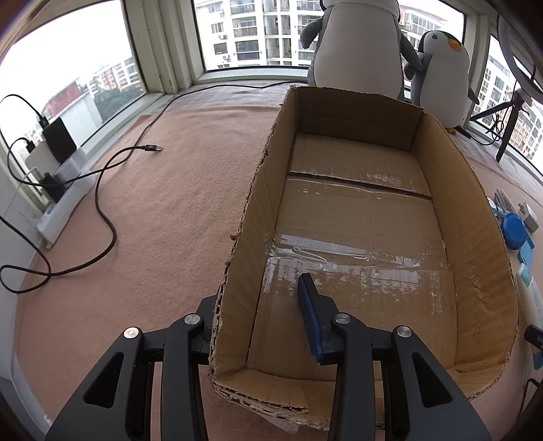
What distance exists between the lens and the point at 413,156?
0.20 m

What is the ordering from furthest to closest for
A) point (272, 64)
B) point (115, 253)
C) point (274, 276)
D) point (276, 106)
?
1. point (272, 64)
2. point (276, 106)
3. point (115, 253)
4. point (274, 276)

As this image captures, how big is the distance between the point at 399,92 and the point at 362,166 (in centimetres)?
22.6

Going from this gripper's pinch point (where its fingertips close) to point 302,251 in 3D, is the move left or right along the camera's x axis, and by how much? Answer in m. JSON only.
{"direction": "right", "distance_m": 0.024}

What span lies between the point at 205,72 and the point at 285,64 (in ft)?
0.69

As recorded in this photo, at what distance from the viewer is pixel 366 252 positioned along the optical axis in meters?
0.14

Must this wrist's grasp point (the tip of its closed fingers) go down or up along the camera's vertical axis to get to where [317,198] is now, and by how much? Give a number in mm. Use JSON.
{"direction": "up", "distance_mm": 58}

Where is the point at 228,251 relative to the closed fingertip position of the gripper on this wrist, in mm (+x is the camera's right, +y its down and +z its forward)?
(-29, -15, 23)

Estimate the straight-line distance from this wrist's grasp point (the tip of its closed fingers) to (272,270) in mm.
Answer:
9

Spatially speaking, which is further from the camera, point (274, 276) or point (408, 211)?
point (408, 211)

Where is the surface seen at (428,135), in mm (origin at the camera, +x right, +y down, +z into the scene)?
(181, -103, 167)

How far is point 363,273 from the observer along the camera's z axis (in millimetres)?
131

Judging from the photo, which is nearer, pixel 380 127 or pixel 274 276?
pixel 274 276

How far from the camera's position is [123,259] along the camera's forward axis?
0.15m

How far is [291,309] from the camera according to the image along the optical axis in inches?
4.76

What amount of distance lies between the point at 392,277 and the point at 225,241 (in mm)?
128

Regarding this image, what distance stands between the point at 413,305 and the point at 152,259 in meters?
0.20

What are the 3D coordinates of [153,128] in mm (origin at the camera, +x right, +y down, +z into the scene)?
(-198, -170, 295)

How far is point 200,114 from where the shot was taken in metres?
0.30

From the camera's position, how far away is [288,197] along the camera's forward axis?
17.5 centimetres

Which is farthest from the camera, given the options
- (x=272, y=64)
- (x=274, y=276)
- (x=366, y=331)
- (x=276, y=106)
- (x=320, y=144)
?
(x=272, y=64)

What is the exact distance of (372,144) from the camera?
21.7 cm

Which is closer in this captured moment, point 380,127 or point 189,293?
point 189,293

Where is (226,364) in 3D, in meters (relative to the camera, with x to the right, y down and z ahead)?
(-0.017, 0.058, 0.072)

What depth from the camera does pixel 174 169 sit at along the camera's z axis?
21.7cm

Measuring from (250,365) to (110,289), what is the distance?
5.27 inches
